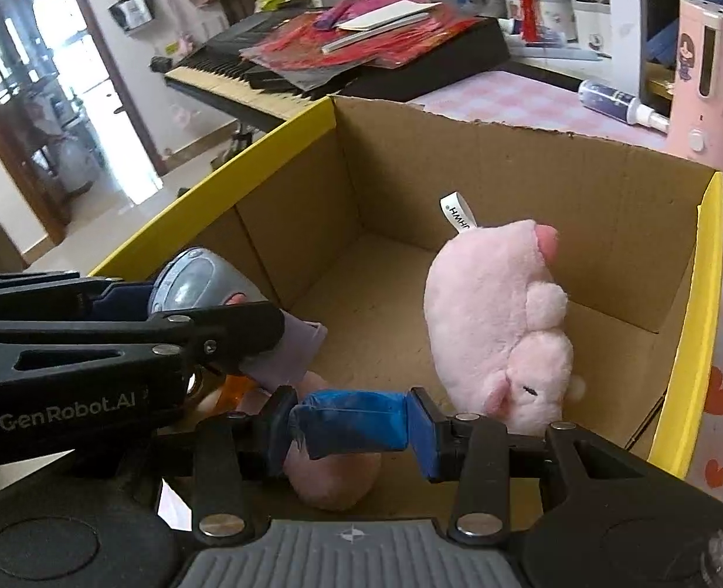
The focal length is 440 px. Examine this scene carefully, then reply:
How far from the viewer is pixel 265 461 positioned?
0.287 ft

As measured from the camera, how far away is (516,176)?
0.220 m

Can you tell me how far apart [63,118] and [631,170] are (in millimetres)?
3215

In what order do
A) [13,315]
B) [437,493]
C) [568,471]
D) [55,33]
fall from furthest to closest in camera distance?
[55,33], [437,493], [13,315], [568,471]

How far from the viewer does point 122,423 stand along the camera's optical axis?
0.286ft

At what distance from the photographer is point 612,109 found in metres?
0.394

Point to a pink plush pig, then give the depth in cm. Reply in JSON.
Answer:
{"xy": [494, 314], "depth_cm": 18.9}

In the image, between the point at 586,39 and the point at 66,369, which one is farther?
the point at 586,39

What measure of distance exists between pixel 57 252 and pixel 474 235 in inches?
108.29

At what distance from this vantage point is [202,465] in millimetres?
71

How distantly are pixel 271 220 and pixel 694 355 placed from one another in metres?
0.233

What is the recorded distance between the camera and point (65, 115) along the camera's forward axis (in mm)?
2284

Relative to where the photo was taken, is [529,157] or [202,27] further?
[202,27]

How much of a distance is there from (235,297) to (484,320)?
108 millimetres

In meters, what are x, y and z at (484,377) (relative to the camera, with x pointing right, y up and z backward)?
(0.055, -0.037, -0.188)

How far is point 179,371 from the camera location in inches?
3.94

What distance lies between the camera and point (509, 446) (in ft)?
0.280

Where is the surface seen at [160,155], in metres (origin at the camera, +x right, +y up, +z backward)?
(-1.184, 0.820, -2.310)
